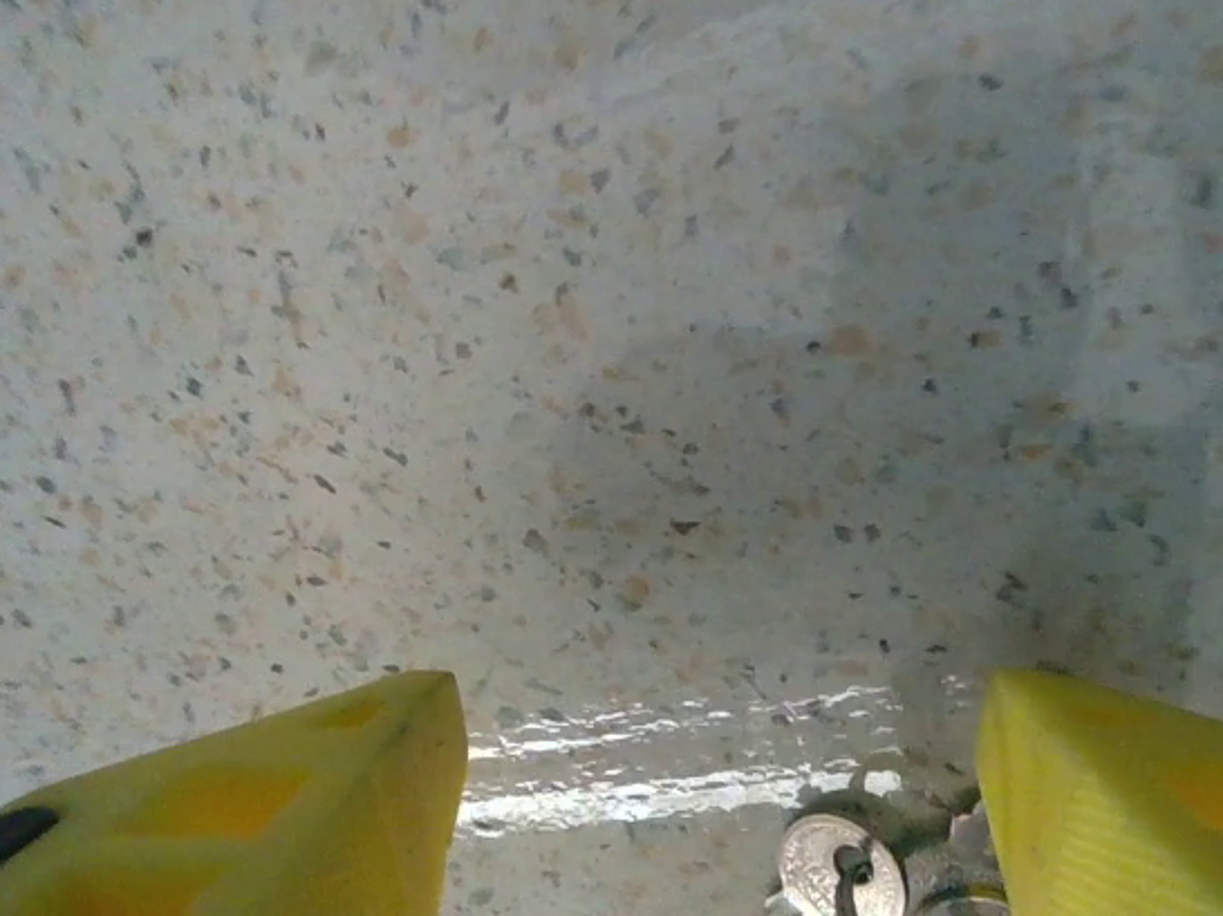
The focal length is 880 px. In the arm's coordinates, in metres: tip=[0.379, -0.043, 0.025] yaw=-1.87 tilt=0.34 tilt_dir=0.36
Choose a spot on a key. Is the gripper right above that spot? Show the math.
Key: pixel (841, 870)
Spot straight below the gripper: (744, 648)
Gap right in the picture ~ 0.012 m
Gap up in the picture ~ -0.030 m
Picture right, in the arm's axes = (cos(yaw), sin(yaw)) = (cos(-1.87), sin(-1.87)) = (-0.295, -0.956)
Picture up, in the arm's axes = (-sin(yaw), cos(yaw)) = (0.956, -0.295)
Move = gap right * picture right + gap up * picture up = 0.012 * (-0.295, -0.956) + (-0.030) * (0.956, -0.295) = (-0.032, -0.003) m
Target = tip + move = (0.379, -0.043) + (-0.032, -0.003) = (0.347, -0.046) m
Length of the move = sqrt((-0.032)**2 + (-0.003)**2) = 0.032 m
Lined up (within 0.02 m)? 0.032 >= 0.02, so no
